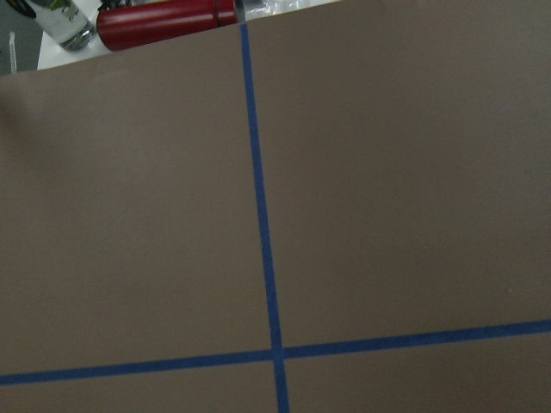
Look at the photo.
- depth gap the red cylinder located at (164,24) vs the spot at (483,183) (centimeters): 21.4
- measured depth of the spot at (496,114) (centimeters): 39.7
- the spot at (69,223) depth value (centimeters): 45.1
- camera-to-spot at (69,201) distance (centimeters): 46.0
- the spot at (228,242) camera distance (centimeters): 40.8
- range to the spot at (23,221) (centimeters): 46.3
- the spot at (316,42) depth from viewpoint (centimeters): 46.7
